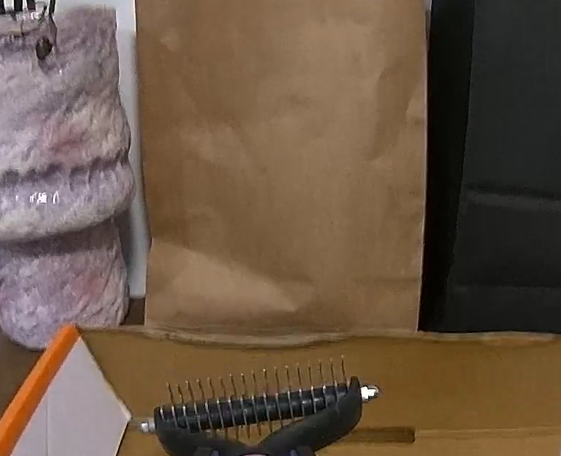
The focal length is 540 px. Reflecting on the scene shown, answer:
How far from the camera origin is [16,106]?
295mm

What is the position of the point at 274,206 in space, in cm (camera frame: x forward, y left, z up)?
(37.4, 0.4, 1.5)

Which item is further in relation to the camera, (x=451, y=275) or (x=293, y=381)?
(x=451, y=275)

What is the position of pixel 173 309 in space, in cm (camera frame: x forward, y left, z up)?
(39.7, 8.0, -6.0)

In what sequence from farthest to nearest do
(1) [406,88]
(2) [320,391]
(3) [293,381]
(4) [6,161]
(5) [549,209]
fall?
1. (1) [406,88]
2. (5) [549,209]
3. (4) [6,161]
4. (3) [293,381]
5. (2) [320,391]

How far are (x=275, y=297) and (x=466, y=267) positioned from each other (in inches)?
5.34

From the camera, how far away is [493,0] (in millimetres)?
293

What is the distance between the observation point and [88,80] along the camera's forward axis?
32.0cm

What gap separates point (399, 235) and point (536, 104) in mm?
133

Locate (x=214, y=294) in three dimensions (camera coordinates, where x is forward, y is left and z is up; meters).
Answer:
(0.392, 0.048, -0.048)

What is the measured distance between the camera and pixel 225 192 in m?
0.380

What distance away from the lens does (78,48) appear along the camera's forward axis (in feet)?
1.013

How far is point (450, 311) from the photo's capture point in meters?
0.353

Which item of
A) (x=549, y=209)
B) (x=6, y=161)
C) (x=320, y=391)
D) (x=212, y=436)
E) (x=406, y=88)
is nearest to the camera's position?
(x=212, y=436)

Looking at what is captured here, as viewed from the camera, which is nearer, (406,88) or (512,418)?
(512,418)

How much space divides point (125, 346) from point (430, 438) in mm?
181

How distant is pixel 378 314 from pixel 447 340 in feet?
0.373

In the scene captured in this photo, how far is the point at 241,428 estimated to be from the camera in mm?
175

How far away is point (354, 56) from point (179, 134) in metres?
0.133

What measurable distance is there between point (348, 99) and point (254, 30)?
0.079m

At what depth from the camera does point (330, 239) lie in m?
0.374

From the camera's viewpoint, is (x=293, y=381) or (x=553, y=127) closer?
(x=293, y=381)

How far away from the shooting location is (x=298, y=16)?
1.135 ft
